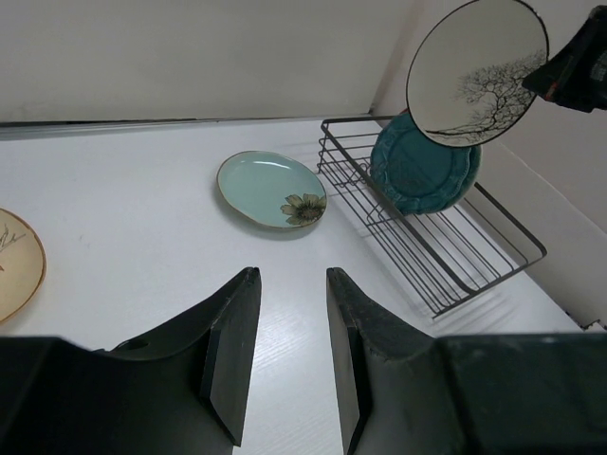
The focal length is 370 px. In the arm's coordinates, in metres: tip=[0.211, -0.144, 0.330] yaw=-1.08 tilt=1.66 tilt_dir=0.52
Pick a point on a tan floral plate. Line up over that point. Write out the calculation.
Tan floral plate: at (22, 251)
Spot straight below the gripper: below the picture
Error right in the picture ≈ -0.249 m
Error up in the picture ≈ 0.198 m
Picture right, in the arm's axes = (cos(yaw), sin(yaw)) = (cos(-1.08), sin(-1.08)) = (0.471, -0.882)
Picture up, in the arm's axes = (-sin(yaw), cos(yaw)) = (0.882, 0.471)
Move = error right × picture right + error up × picture up = -0.249 × (0.471, -0.882) + 0.198 × (0.882, 0.471) = (0.057, 0.313) m
Goal = tip + move = (0.211, -0.144) + (0.057, 0.313) = (0.268, 0.169) m
Length of the move = √(0.057² + 0.313²) = 0.318 m
Already lined up (within 0.02 m)? 0.318 ≥ 0.02, so no
